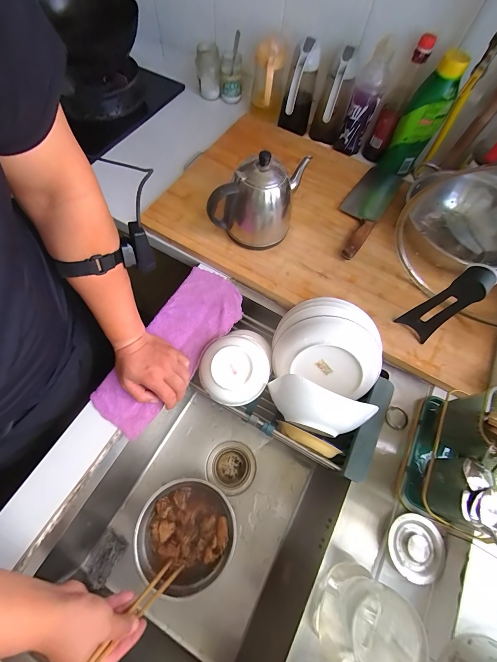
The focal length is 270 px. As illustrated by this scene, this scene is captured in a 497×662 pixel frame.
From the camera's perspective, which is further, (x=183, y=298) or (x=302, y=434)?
(x=183, y=298)

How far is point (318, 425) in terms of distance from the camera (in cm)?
43.6

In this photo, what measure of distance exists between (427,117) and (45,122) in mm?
734

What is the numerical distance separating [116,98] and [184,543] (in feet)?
3.43

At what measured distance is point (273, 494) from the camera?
1.933 feet

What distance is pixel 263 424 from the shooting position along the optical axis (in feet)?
1.62

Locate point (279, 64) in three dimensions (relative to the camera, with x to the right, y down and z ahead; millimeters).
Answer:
(76, -656, 676)

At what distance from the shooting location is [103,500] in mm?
578

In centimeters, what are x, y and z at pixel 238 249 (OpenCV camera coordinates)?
(-2.1, -17.4, 58.8)

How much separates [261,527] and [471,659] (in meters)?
0.35

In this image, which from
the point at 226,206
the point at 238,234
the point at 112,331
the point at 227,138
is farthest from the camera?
the point at 227,138

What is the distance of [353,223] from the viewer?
2.078 ft

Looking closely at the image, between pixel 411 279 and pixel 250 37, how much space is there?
66.4 cm

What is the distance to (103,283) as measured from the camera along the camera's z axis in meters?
0.37

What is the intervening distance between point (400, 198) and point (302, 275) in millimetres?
343

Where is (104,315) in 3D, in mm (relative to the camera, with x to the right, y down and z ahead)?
(-213, -23, 404)

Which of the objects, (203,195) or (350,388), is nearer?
(350,388)

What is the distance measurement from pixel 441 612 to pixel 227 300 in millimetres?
565

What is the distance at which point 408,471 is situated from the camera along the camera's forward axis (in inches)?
17.86

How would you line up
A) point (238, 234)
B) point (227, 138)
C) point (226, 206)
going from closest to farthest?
point (226, 206) < point (238, 234) < point (227, 138)

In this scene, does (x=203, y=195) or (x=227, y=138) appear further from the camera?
(x=227, y=138)

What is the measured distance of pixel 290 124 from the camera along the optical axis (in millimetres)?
730

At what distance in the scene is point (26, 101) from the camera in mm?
219
